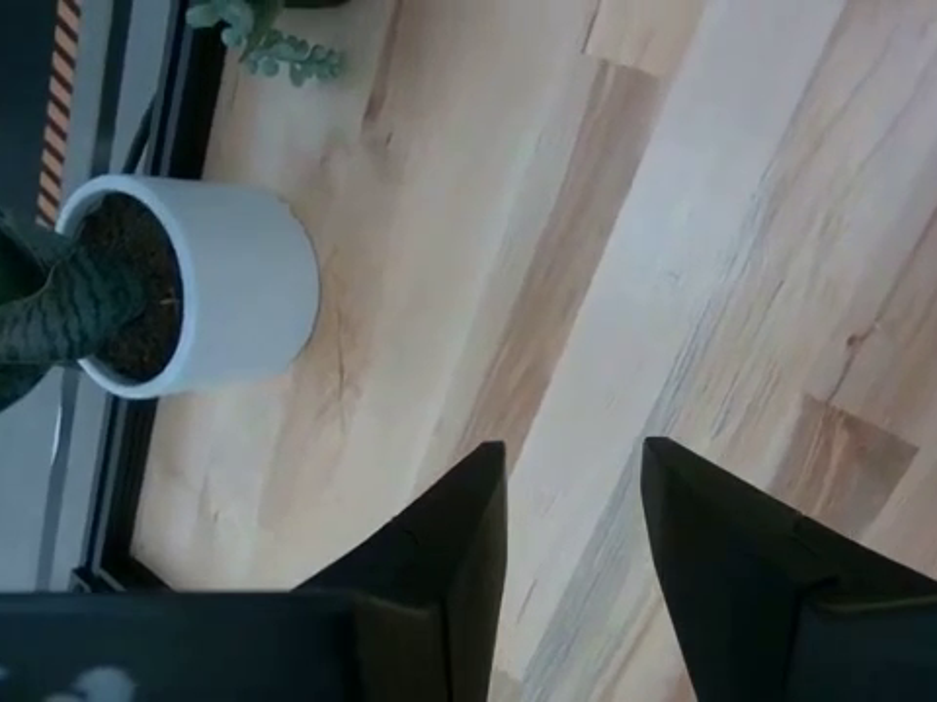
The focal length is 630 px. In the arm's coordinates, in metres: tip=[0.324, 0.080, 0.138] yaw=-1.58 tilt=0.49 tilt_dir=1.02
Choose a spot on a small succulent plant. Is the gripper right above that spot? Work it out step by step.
Small succulent plant: pixel (262, 61)
Where the gripper would land: (704, 370)
Offset right in the picture ≈ -0.171 m
Offset up in the picture ≈ 0.126 m
Picture right, in the arm's axes = (cos(yaw), sin(yaw)) = (cos(-1.58), sin(-1.58)) = (-0.009, -1.000)
Picture up, in the arm's axes = (-sin(yaw), cos(yaw)) = (1.000, -0.009)
Move = offset right · picture right + offset up · picture up = -0.171 · (-0.009, -1.000) + 0.126 · (1.000, -0.009) = (0.128, 0.170) m
Goal = tip + move = (0.324, 0.080) + (0.128, 0.170) = (0.452, 0.250) m
Distance to move = √(0.128² + 0.170²) = 0.213 m
Lined up (within 0.02 m)? 0.213 ≥ 0.02, so no
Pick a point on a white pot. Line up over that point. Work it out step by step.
White pot: pixel (241, 242)
Where the gripper would land: (704, 370)
Offset right in the picture ≈ -0.195 m
Offset up in the picture ≈ 0.054 m
Picture right, in the arm's axes = (cos(yaw), sin(yaw)) = (cos(-1.58), sin(-1.58)) = (-0.009, -1.000)
Picture up, in the arm's axes = (-sin(yaw), cos(yaw)) = (1.000, -0.009)
Move = offset right · picture right + offset up · picture up = -0.195 · (-0.009, -1.000) + 0.054 · (1.000, -0.009) = (0.056, 0.195) m
Goal = tip + move = (0.324, 0.080) + (0.056, 0.195) = (0.380, 0.275) m
Distance to move = √(0.056² + 0.195²) = 0.203 m
Lined up before the move (within 0.02 m)? 0.203 ≥ 0.02, so no
